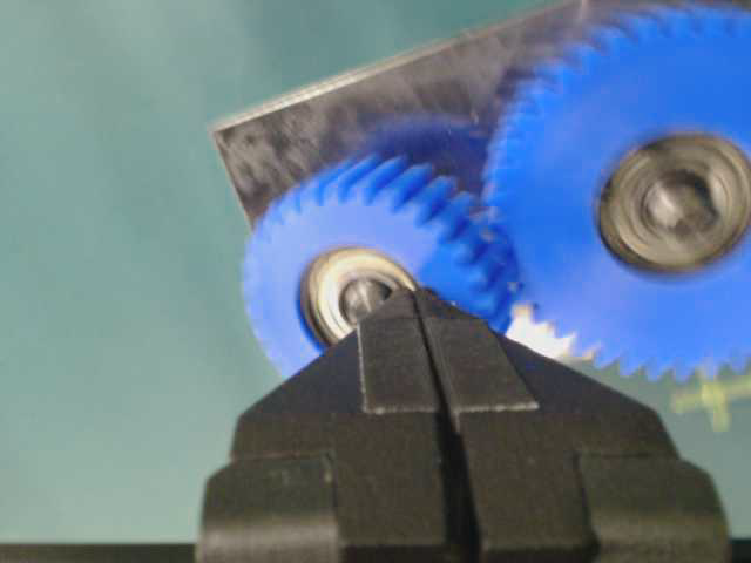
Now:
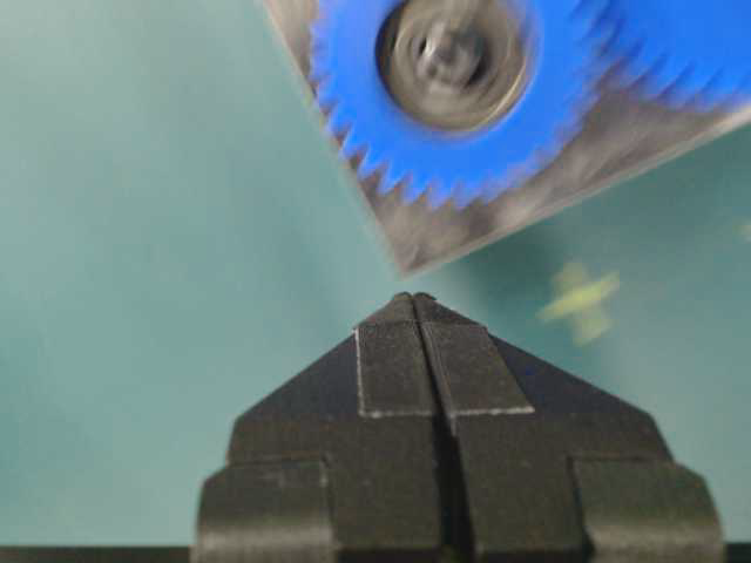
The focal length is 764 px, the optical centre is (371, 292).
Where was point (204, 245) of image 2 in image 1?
[144, 326]
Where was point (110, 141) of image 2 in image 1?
[52, 215]
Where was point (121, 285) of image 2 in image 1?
[59, 349]
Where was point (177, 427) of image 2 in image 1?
[111, 480]
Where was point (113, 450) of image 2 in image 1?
[47, 491]
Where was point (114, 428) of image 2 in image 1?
[49, 472]
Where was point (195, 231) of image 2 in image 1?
[135, 312]
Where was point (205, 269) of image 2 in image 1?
[145, 348]
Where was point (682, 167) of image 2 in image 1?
hidden
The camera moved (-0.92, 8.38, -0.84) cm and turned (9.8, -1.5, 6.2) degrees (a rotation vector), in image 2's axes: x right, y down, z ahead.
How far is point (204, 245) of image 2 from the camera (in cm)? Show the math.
In image 1: (144, 326)
Lens distortion: small
With the camera's turn undone = (144, 326) rotated by (-9.8, 1.5, -6.2) degrees = (172, 482)
Parallax in y = 482 - 245 = 237 px
Pixels from centre = 482 - 292 = 190 px
Depth = (focal length * move down - pixels from centre * move ahead) / parallax = (764 * 8.38 - 190 * (-0.84)) / 237 = (6402.32 - (-159.6)) / 237 = 6561.92 / 237 = 27.7 cm
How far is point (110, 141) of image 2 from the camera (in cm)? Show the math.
In image 1: (52, 215)
Lens distortion: small
With the camera's turn undone = (52, 215) rotated by (-9.8, 1.5, -6.2) degrees = (76, 379)
Parallax in y = 379 - 141 = 238 px
Pixels from centre = 379 - 292 = 87 px
Depth = (focal length * move down - pixels from centre * move ahead) / parallax = (764 * 8.38 - 87 * (-0.84)) / 238 = (6402.32 - (-73.08)) / 238 = 6475.4 / 238 = 27.2 cm
